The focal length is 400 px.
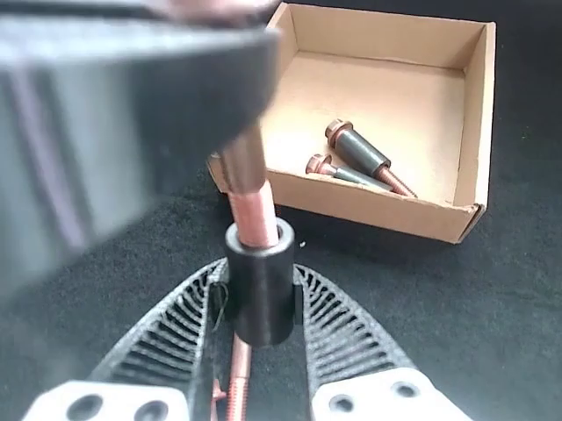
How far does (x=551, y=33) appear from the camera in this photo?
0.33 meters

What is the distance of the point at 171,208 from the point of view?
0.29m

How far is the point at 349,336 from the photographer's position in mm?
95

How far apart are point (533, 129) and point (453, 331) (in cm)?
15.9

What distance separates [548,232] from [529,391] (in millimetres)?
95

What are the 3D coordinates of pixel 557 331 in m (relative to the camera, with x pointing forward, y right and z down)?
(0.207, 0.146, 0.066)

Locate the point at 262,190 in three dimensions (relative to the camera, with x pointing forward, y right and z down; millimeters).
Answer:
(97, -3, -3)

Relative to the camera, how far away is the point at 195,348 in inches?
3.55

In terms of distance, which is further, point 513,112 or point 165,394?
point 513,112

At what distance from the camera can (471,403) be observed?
194 millimetres

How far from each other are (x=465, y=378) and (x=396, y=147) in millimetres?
146

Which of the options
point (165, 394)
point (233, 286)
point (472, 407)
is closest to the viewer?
point (165, 394)

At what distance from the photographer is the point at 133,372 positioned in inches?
3.26

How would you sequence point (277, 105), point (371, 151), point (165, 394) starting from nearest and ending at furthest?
point (165, 394)
point (371, 151)
point (277, 105)

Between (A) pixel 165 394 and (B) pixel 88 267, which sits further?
(B) pixel 88 267

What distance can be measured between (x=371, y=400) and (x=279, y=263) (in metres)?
0.04

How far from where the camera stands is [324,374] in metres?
0.09

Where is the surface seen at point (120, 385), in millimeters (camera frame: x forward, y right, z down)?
(76, -30, 34)

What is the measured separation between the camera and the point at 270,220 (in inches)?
4.10

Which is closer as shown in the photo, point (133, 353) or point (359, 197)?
point (133, 353)

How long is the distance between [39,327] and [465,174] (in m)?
0.28

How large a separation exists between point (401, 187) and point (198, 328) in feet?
0.60

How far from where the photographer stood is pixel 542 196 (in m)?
0.25
